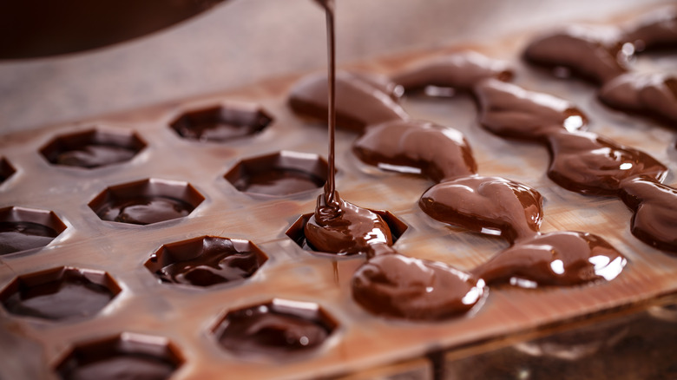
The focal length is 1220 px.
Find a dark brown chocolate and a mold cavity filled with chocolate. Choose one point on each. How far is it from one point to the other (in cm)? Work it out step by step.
Dark brown chocolate: pixel (554, 261), depth ≈ 29.0 cm
Mold cavity filled with chocolate: pixel (274, 329), depth ≈ 27.7 cm
Gap across the image ≈ 6.8 cm
Depth gap = 29.0 − 27.7 = 1.3 cm
Distance = √(gap across the image² + depth gap²) = √(6.8² + 1.3²) = 6.9 cm
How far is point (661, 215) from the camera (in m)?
0.305
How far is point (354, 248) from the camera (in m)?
0.299
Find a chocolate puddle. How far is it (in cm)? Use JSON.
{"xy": [144, 210], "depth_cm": 32.5}
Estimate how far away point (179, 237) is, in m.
0.309
